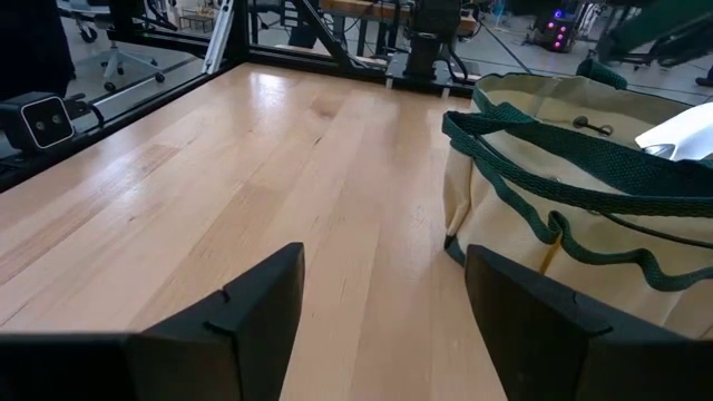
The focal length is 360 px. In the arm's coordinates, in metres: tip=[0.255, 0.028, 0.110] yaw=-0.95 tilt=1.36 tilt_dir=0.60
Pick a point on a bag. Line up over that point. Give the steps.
Bag: pixel (591, 209)
Spot straight below the gripper: below the picture
Offset right in the picture: about 0.096 m
Offset up in the picture: about 0.050 m
Picture right, in the arm's axes = (cos(yaw), sin(yaw)) = (cos(-0.95), sin(-0.95)) = (0.582, -0.813)
Picture up, in the arm's axes = (-sin(yaw), cos(yaw)) = (0.813, 0.582)
Move = offset right * picture right + offset up * picture up = 0.096 * (0.582, -0.813) + 0.050 * (0.813, 0.582) = (0.097, -0.049) m
New position = tip + move = (0.255, 0.028) + (0.097, -0.049) = (0.352, -0.021) m
Distance to move = sqrt(0.097^2 + (-0.049)^2) = 0.109 m
Lined up to begin with (within 0.02 m)? 0.109 >= 0.02, so no
